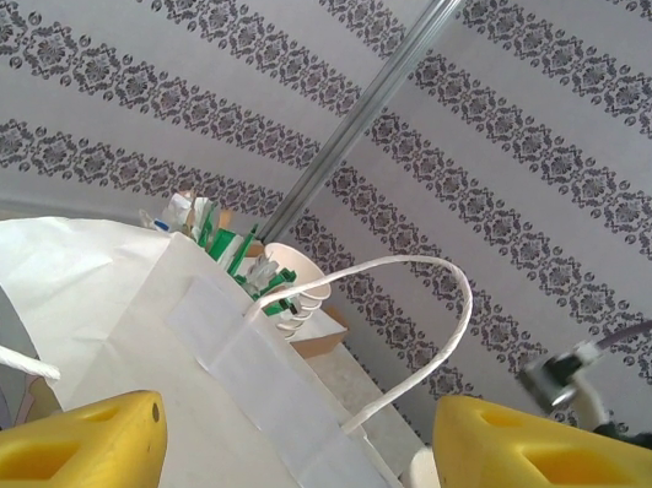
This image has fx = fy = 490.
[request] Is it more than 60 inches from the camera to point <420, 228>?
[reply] No
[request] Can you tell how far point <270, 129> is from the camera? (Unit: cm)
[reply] 87.0 centimeters
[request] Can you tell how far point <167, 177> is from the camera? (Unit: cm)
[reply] 79.1 centimeters
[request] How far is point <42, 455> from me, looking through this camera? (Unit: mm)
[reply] 69 millimeters
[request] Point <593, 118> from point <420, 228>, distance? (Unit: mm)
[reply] 326 millimeters
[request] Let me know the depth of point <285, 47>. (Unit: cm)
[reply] 76.3 centimeters
